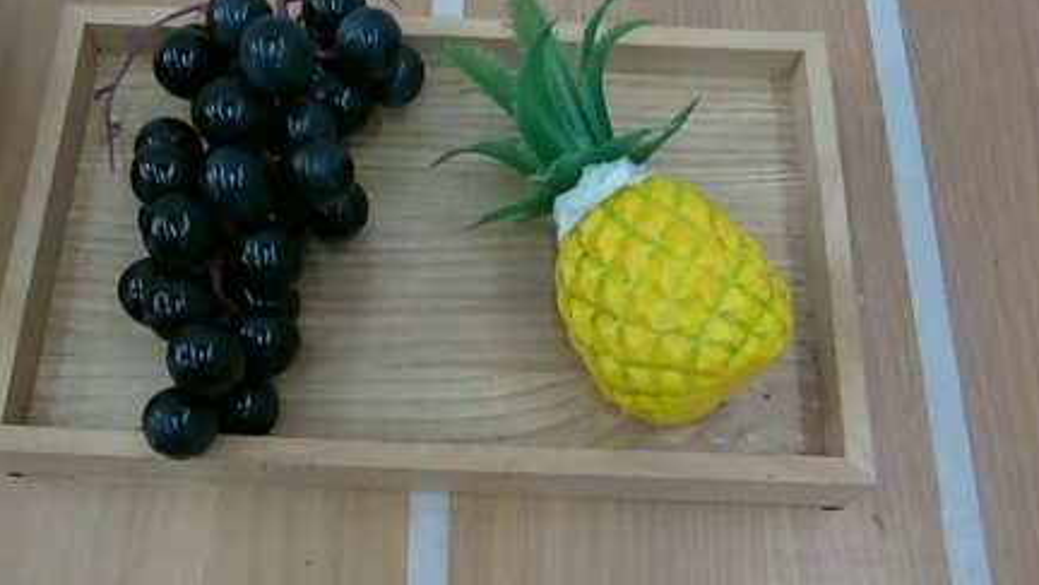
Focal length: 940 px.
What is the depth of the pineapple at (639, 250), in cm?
25.8
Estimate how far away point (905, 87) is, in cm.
33.9
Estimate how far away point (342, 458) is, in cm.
27.0
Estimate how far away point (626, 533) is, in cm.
28.7
